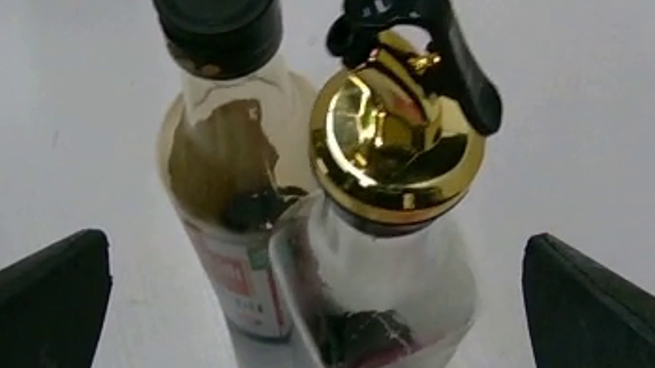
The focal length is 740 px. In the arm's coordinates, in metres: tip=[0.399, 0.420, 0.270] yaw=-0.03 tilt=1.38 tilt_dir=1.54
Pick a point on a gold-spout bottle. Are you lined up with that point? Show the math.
Gold-spout bottle: at (372, 271)
Going straight down, the gripper lands at: (316, 334)
Error right in the picture: about 0.015 m
Error up in the picture: about 0.009 m
Picture right, in the arm's axes = (cos(yaw), sin(yaw)) = (cos(-0.03), sin(-0.03)) = (1.000, -0.030)
Picture up, in the arm's axes = (-sin(yaw), cos(yaw)) = (0.030, 1.000)
Move = error right * picture right + error up * picture up = 0.015 * (1.000, -0.030) + 0.009 * (0.030, 1.000) = (0.015, 0.009) m
Goal = tip + move = (0.399, 0.420) + (0.015, 0.009) = (0.414, 0.429) m
Length of the move = sqrt(0.015^2 + 0.009^2) = 0.017 m
Lined up (within 0.02 m)? 0.017 < 0.02, so yes
